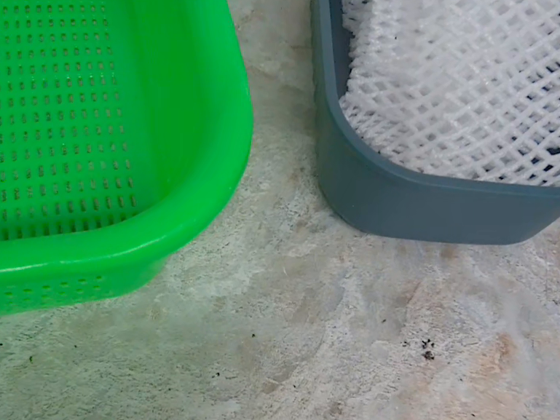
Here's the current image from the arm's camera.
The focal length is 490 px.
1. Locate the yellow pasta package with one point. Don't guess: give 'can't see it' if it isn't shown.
can't see it
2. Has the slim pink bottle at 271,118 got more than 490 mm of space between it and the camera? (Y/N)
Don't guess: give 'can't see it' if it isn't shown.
can't see it
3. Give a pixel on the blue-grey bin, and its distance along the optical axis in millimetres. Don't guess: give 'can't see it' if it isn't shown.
420,202, 245 mm
